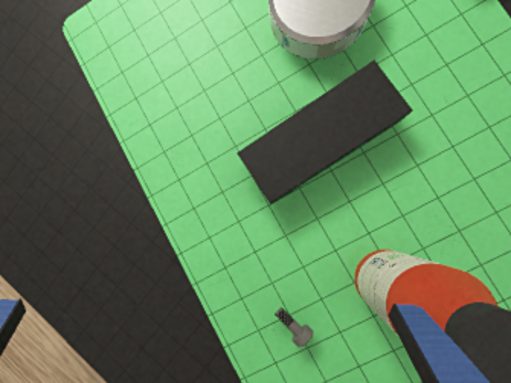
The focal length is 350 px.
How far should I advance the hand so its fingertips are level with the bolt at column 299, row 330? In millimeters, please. 114 mm ahead.
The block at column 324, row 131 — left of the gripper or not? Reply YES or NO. NO
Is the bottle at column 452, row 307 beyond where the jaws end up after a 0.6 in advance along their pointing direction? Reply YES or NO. YES
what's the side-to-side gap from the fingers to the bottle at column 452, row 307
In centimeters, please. Estimate: 10.9 cm right.
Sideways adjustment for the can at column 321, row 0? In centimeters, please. 8.7 cm right or so.
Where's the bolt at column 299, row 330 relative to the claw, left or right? Right, judging by the image.
